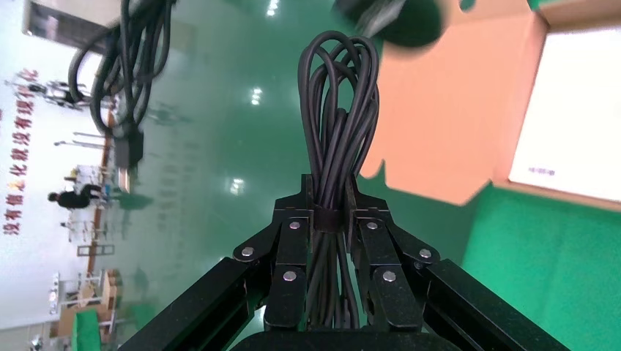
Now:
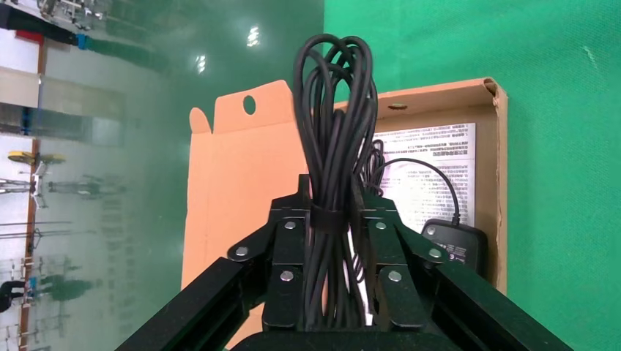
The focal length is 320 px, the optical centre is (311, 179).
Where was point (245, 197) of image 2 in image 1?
[444, 80]
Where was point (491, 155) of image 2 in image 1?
out of view
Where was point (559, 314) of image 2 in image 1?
out of view
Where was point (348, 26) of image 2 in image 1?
out of view
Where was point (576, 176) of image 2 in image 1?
out of view
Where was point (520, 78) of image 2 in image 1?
out of view
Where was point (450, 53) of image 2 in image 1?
out of view
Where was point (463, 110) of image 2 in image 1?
out of view
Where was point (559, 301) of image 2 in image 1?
out of view
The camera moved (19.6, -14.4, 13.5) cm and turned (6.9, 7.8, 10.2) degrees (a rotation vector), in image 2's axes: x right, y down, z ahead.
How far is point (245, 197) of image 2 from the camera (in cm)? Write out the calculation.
In image 1: (444, 80)
Lens distortion: small
Without the rotation = (444, 80) rotated by (-6.9, -7.8, -10.2) degrees = (378, 107)
Parallax in x = 378 - 245 = 133 px
Pixels from centre = 378 - 311 = 67 px
Depth = (focal length × move right - pixels from centre × move ahead) / parallax = (320 × 19.6 - 67 × 13.5) / 133 = (6272 - 904.5) / 133 = 5367.5 / 133 = 40.4 cm
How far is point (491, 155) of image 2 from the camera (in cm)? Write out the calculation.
In image 1: out of view, so can't triangulate
Depth ≈ 25.2 cm
